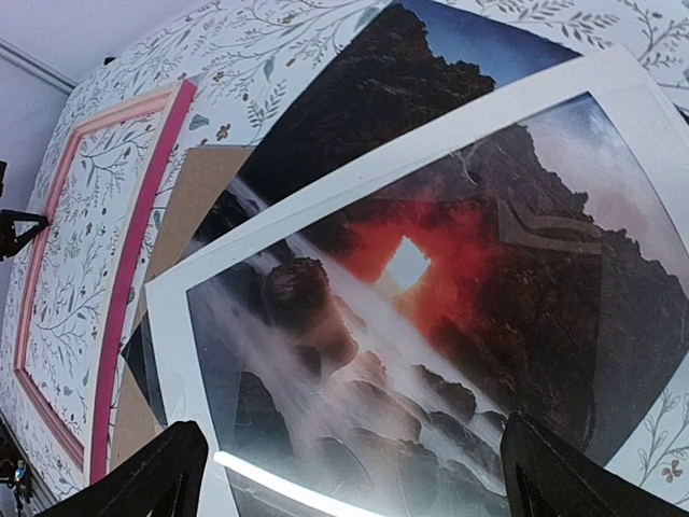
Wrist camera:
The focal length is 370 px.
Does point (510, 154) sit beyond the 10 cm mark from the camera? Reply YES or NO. YES
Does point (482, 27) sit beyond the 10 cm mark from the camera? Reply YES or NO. YES
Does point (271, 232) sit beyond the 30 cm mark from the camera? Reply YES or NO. NO
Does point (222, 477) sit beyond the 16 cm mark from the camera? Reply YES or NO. YES
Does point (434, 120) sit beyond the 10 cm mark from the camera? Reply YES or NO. YES
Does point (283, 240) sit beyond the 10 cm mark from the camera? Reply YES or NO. YES
